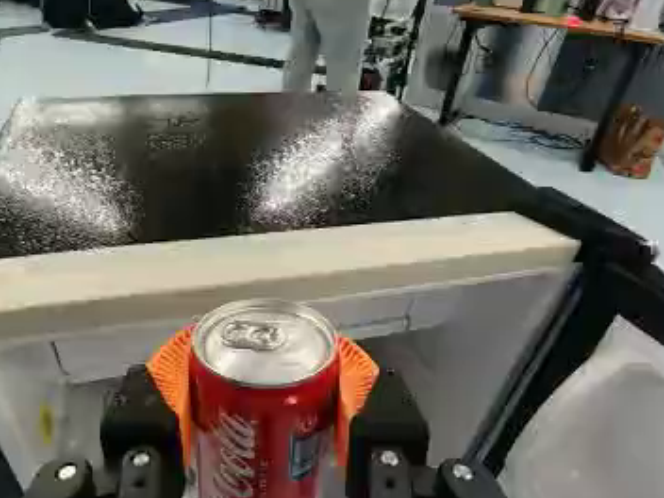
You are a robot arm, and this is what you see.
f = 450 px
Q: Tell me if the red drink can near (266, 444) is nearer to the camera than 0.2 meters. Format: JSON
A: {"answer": true}
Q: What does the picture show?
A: A gripper with orange fingertips holds a red Coca-Cola can in front of an open, black-topped mini fridge, with a person standing behind it.
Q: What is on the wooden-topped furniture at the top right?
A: It holds several small items that are cut off by the edge of the picture.
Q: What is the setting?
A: An indoor room with a pale floor
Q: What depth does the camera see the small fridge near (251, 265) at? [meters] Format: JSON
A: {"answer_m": 0.28}
